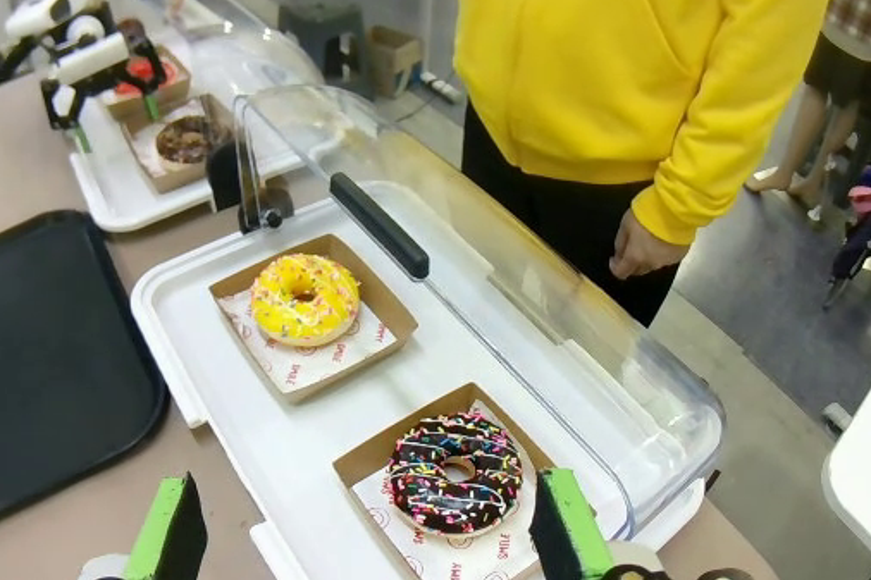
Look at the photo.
(1) Between the white tray at (281, 448) and the donut at (450, 508), what's closest to the camera?
Solution: The donut.
(2) Jaw opening for the donut at (450, 508)? Answer in m.
Solution: About 0.091 m.
